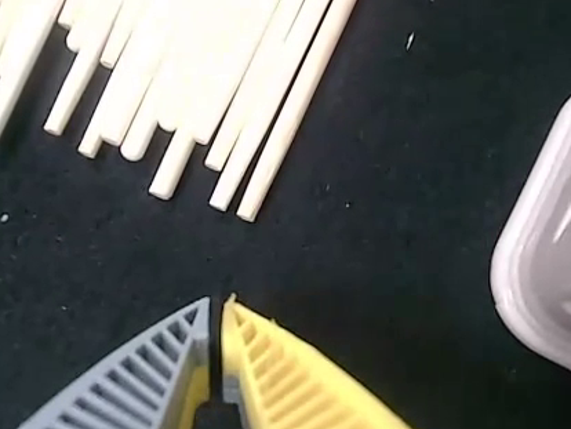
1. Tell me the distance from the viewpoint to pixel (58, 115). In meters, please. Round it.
Looks like 0.16 m.
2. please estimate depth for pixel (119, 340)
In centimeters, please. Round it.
The camera is 15 cm from pixel (119, 340).
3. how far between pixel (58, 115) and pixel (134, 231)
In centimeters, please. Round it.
4 cm or so.
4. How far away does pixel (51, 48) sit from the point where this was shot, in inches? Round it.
About 6 in.
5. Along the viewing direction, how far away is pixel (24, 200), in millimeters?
156 mm, roughly.
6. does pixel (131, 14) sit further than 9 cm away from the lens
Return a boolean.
true
